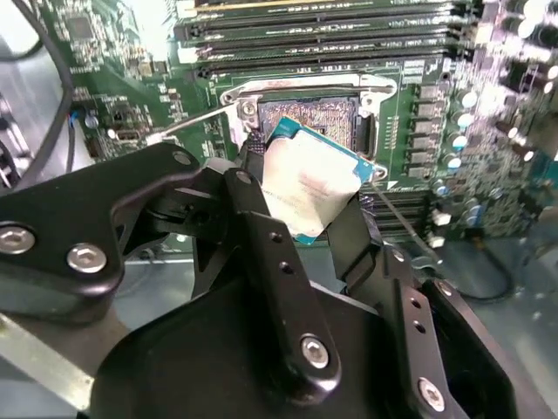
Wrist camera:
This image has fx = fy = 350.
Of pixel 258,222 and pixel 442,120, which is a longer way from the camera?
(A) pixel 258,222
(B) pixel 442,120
(B) pixel 442,120
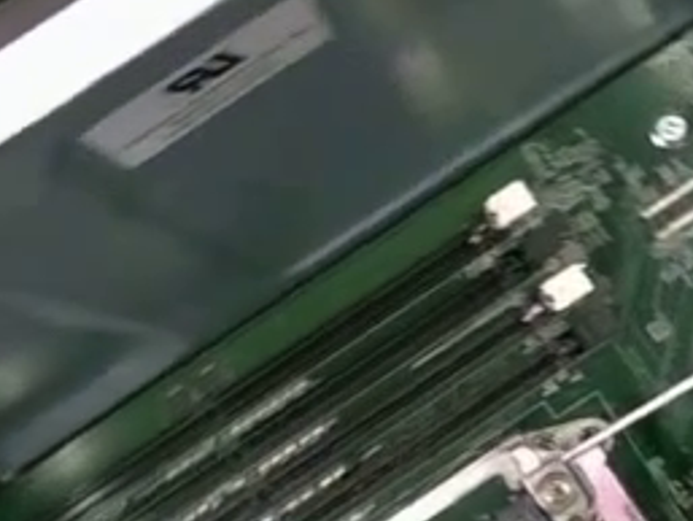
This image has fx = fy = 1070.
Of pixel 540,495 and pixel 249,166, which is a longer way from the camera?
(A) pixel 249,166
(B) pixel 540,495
(B) pixel 540,495
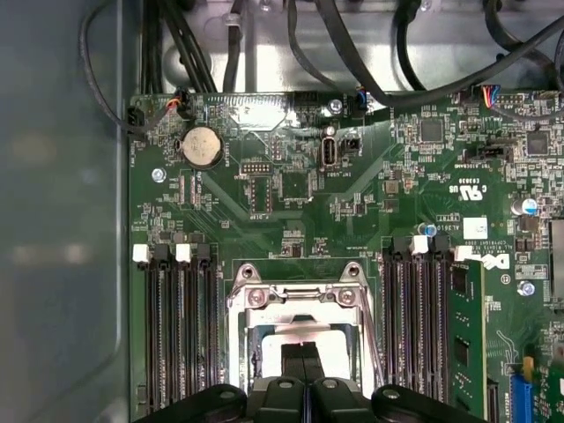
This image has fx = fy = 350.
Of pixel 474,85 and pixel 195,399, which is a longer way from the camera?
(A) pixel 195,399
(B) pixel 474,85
(B) pixel 474,85
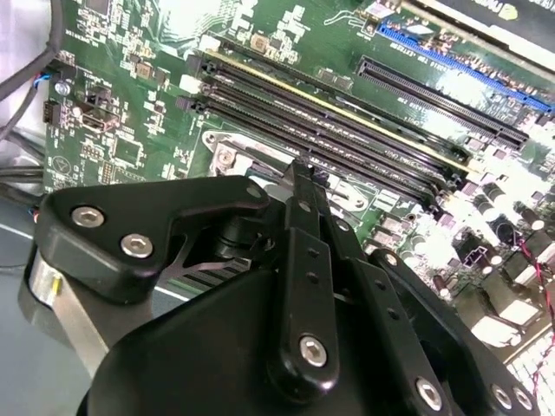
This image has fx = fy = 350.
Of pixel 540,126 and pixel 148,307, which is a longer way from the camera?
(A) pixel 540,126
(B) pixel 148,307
(A) pixel 540,126
